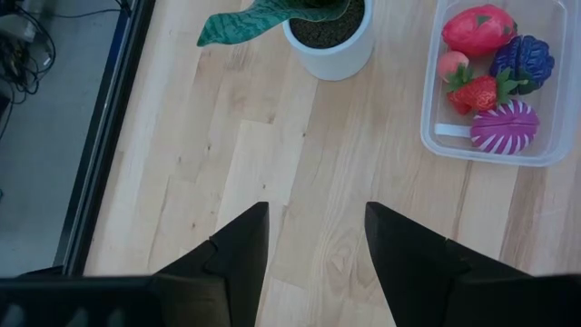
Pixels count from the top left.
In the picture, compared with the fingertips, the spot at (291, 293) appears lower.
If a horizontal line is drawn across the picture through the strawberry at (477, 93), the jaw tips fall below it.
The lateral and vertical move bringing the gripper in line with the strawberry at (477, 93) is 16.6 centimeters to the right and 2.6 centimeters up.
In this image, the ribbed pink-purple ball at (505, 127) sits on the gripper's right.
